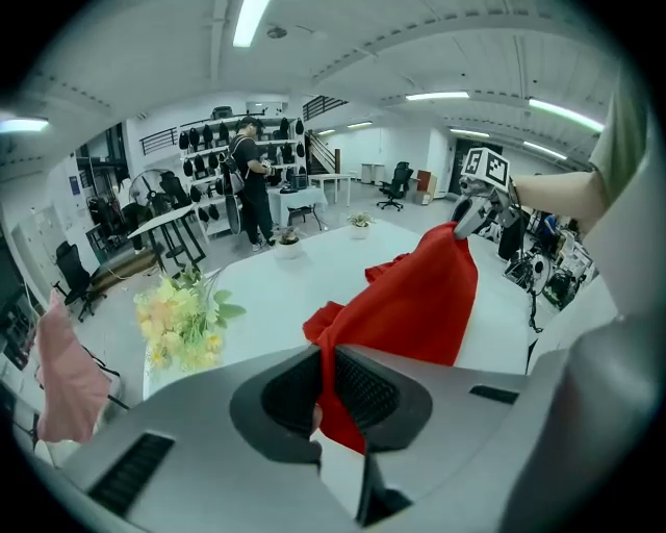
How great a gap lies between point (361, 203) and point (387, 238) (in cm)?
379.7

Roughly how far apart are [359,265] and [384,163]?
235.90 inches

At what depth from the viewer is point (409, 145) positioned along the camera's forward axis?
3.896 meters

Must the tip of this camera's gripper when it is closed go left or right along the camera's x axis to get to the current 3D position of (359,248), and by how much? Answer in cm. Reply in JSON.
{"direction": "right", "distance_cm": 7.7}

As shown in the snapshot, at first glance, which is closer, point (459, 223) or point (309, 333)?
point (309, 333)

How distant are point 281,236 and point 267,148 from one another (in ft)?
9.010

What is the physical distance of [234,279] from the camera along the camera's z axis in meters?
0.328

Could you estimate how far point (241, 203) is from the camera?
5.261ft

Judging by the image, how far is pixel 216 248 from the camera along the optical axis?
2.153m

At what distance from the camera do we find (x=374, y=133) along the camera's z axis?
4502mm

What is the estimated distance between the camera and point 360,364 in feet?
0.251

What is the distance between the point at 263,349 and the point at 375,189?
18.047ft

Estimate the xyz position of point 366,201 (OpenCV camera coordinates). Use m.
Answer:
(1.023, -1.793, 4.063)

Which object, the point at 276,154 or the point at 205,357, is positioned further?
the point at 276,154

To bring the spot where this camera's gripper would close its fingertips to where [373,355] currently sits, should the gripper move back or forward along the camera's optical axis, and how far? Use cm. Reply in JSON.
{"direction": "back", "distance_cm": 2.9}

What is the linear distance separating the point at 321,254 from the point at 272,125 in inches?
117.18

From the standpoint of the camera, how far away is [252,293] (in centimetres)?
29.6

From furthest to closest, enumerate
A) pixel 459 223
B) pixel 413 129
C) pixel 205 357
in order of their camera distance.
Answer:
pixel 413 129
pixel 459 223
pixel 205 357

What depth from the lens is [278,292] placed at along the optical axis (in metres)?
0.302

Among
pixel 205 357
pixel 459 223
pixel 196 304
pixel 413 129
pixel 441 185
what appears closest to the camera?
pixel 205 357

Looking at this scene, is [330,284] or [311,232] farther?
[311,232]

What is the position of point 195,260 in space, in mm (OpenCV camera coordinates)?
(-1895, -78, 1803)

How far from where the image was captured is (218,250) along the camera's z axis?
2.099 meters

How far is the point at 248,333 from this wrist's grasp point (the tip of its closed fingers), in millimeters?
189

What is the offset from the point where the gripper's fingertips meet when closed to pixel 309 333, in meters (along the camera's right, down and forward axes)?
(-0.035, 0.038, 0.090)

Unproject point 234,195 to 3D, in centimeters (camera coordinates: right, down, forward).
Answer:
(-103.6, -77.8, 146.8)

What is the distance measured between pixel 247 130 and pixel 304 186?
108.9 cm
